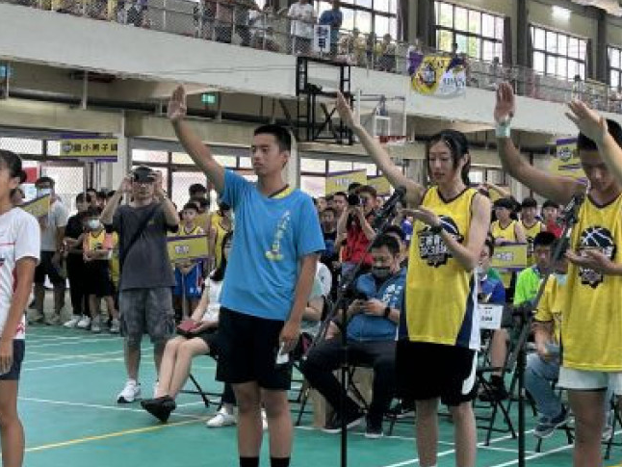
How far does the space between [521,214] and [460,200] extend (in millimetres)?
7713

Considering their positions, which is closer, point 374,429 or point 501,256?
point 374,429

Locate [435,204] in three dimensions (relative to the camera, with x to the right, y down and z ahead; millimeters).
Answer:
(620, -144, 5933)

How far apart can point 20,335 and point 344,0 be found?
73.6ft

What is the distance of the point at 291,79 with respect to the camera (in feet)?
71.4

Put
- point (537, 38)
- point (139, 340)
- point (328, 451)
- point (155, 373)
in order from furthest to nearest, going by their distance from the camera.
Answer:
point (537, 38)
point (155, 373)
point (139, 340)
point (328, 451)

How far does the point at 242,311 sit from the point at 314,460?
2.00 metres

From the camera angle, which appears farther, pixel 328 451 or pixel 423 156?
pixel 423 156

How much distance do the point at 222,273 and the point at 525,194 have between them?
22.8 m

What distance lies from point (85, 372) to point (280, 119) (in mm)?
13033

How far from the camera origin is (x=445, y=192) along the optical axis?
5.90m

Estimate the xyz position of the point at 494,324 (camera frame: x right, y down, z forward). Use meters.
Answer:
(1.34, 0.66, 8.73)

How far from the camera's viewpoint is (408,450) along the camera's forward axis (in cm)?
820

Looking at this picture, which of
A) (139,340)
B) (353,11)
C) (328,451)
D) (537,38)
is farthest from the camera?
(537,38)

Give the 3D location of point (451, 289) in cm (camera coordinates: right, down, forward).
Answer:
(67, 27, 574)

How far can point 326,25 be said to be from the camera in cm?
2245

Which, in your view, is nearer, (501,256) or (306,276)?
(306,276)

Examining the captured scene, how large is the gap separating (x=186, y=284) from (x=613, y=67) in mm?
26094

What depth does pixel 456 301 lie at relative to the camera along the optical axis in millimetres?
5730

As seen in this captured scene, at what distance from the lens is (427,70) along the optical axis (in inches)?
897

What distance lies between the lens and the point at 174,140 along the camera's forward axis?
76.8 ft

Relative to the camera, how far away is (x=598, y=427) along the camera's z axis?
5.28m

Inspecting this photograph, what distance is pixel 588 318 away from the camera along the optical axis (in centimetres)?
523
